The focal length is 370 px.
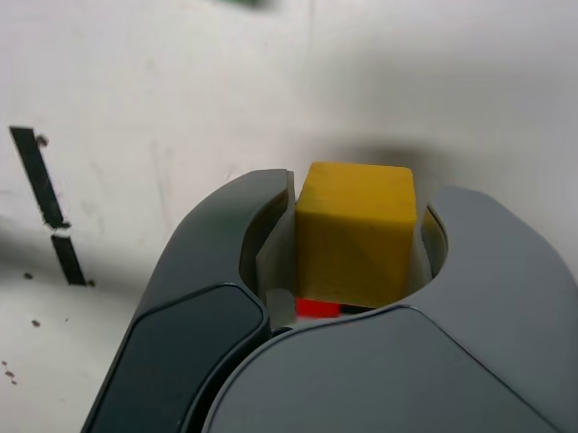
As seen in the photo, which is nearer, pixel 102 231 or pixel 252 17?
pixel 252 17

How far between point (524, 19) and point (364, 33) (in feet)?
0.258

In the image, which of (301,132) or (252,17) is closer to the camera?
(252,17)

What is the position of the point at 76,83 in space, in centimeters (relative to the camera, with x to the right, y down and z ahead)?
(-14.0, -8.8, 24.2)

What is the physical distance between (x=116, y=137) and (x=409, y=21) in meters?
0.200

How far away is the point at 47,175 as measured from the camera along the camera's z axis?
0.284 meters

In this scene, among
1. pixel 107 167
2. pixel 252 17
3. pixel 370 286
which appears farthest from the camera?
pixel 107 167

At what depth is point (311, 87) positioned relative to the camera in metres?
0.221

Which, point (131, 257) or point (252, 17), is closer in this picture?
point (252, 17)

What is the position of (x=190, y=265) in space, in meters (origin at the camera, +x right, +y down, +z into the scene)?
(-0.022, 0.011, 0.082)

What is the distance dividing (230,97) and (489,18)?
146 mm

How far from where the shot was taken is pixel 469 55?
0.200 meters

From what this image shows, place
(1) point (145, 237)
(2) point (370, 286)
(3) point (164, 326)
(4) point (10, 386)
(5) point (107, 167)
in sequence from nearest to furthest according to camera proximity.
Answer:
(3) point (164, 326), (2) point (370, 286), (5) point (107, 167), (1) point (145, 237), (4) point (10, 386)

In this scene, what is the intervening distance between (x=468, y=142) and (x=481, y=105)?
0.022 m

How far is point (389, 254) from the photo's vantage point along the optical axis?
0.371 feet

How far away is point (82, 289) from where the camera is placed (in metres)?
0.345

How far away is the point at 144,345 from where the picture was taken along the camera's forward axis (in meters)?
0.066

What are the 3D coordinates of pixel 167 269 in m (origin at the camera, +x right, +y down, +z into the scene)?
(-0.027, 0.012, 0.082)

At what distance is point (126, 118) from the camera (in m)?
0.250

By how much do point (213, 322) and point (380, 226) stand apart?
6.1 centimetres

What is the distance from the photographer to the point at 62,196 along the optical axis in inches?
11.51

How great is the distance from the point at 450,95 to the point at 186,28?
0.156m

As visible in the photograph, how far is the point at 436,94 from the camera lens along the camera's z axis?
0.213 m
